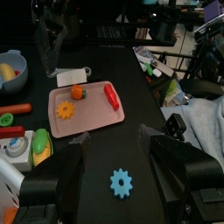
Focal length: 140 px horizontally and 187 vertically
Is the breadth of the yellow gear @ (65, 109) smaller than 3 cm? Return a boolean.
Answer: false
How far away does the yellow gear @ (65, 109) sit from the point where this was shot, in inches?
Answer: 17.2 in
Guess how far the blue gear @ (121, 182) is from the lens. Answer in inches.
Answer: 13.2 in
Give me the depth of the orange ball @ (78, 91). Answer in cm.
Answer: 45.2 cm
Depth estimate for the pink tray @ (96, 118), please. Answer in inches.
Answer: 17.1 in
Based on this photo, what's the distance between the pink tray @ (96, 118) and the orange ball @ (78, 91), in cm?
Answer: 9.3 cm
